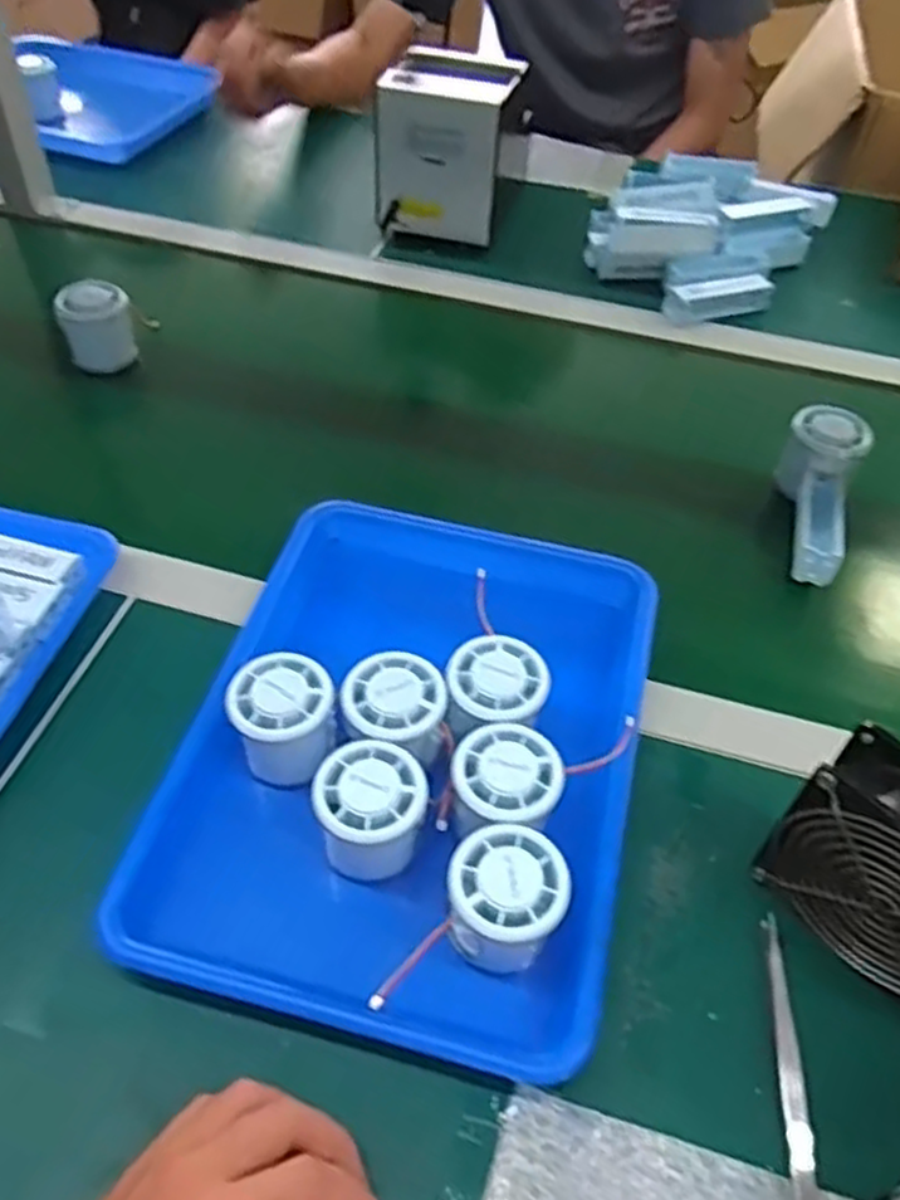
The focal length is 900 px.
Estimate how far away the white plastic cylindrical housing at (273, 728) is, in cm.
51.7
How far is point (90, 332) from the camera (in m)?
0.761
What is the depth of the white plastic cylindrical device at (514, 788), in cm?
48.4
